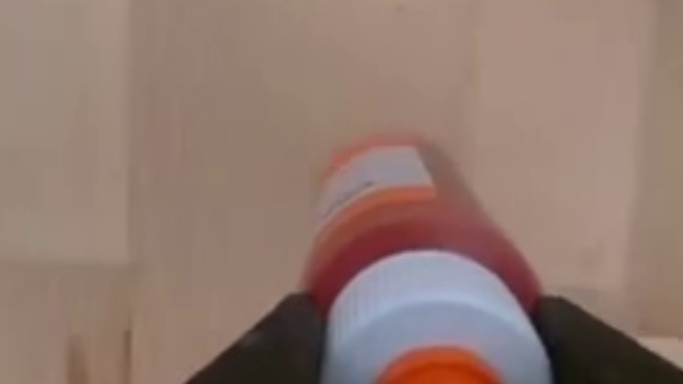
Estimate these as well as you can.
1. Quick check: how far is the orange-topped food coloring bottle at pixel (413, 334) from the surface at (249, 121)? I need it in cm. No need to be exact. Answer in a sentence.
It's about 14 centimetres.
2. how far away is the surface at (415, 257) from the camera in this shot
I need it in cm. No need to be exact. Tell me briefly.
Roughly 11 centimetres from the viewpoint.
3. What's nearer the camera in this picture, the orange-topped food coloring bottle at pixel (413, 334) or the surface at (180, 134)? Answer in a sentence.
That would be the orange-topped food coloring bottle at pixel (413, 334).
